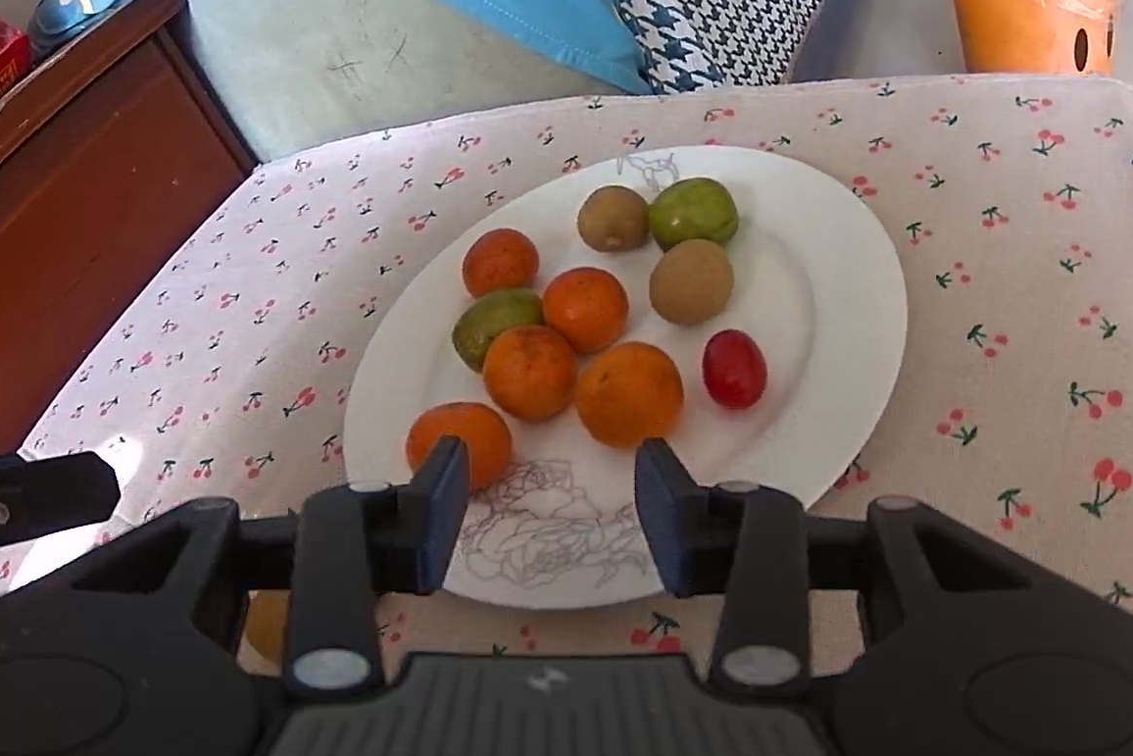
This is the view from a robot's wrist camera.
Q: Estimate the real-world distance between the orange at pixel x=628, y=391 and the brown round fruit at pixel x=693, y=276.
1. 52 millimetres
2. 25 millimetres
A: 1.
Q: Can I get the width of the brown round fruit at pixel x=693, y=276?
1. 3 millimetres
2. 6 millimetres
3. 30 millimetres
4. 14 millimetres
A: 3.
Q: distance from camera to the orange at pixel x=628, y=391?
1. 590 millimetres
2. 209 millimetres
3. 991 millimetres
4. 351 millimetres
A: 2.
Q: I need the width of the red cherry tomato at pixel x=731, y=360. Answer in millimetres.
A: 19 millimetres.
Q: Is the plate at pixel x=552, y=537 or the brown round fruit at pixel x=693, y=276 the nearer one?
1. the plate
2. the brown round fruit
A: 1.
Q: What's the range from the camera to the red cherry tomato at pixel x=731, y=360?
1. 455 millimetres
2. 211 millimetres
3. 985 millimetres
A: 2.
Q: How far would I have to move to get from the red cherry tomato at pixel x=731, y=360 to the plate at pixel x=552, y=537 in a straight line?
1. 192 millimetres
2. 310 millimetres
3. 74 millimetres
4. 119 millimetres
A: 3.
